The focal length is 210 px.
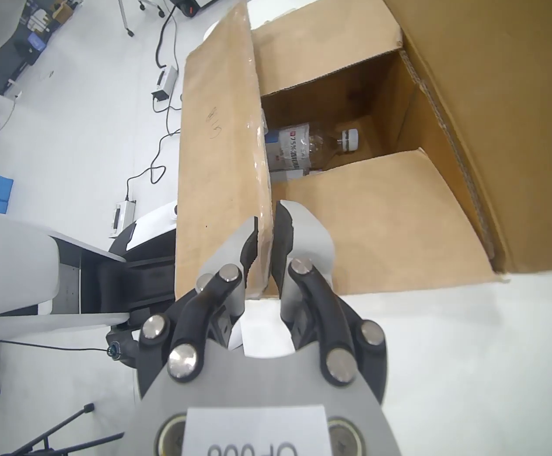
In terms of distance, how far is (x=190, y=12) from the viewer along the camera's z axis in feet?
5.067

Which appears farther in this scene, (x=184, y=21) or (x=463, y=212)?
(x=184, y=21)

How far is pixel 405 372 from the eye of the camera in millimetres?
251

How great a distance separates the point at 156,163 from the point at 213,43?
1.287m

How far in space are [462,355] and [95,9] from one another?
428.7 cm

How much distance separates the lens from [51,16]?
231.7 centimetres

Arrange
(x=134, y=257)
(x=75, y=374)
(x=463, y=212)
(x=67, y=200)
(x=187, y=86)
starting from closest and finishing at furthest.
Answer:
1. (x=463, y=212)
2. (x=187, y=86)
3. (x=134, y=257)
4. (x=75, y=374)
5. (x=67, y=200)

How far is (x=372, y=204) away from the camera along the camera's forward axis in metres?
0.166

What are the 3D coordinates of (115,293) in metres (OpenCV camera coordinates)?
(-0.518, 0.211, 0.633)

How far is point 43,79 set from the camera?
210.9cm

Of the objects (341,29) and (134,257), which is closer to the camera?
(341,29)

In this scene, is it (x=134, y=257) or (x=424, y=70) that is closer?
(x=424, y=70)

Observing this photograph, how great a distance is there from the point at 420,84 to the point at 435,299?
23.7 centimetres

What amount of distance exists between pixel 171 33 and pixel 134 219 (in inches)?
63.91

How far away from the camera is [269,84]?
0.662ft

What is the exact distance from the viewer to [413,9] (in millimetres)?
155

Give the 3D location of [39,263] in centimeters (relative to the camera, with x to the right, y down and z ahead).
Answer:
(-46.5, 7.1, 36.4)

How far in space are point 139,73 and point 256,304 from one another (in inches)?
84.65

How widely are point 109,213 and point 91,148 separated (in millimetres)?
671

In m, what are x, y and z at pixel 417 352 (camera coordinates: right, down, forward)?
(0.168, 0.149, 0.251)

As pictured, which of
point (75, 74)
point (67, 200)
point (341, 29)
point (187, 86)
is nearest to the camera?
point (341, 29)

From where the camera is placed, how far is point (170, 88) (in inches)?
54.10

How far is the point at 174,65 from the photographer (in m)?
1.469
